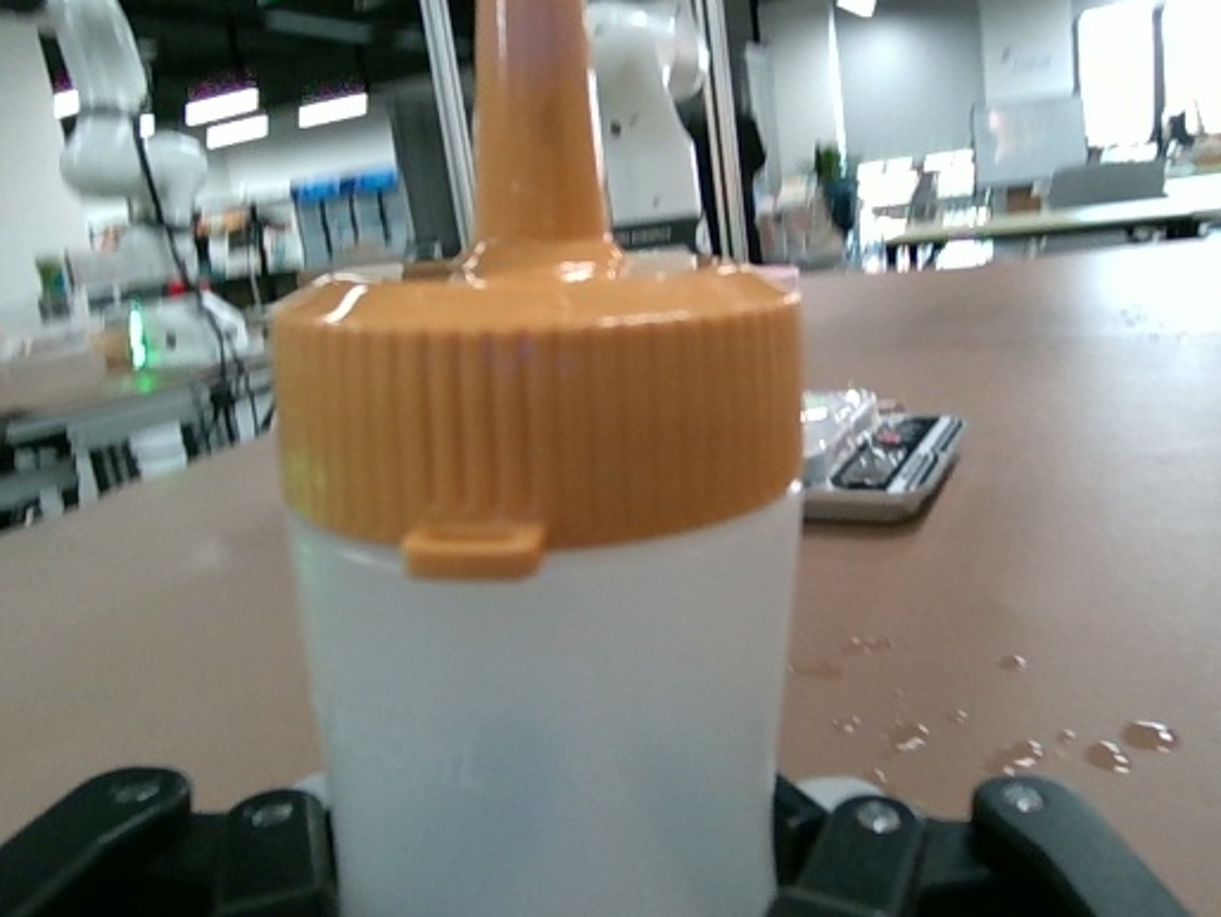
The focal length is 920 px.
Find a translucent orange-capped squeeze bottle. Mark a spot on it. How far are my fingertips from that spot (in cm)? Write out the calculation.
Where the fingertips would meet: pixel (608, 726), depth ≈ 16.4 cm
Translucent orange-capped squeeze bottle: pixel (545, 445), depth ≈ 7.3 cm
Forward = object depth − fingertip depth = 7.3 − 16.4 = -9.1 cm
Right of the fingertips ≈ 0.1 cm
Down from the fingertips ≈ -5.5 cm
Total distance = √(forward² + right² + down²) = √((-9.1)² + 0.1² + (-5.5)²) = 10.6 cm
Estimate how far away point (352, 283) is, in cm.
8.4
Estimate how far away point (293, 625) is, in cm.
42.1
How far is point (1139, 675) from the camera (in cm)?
29.8
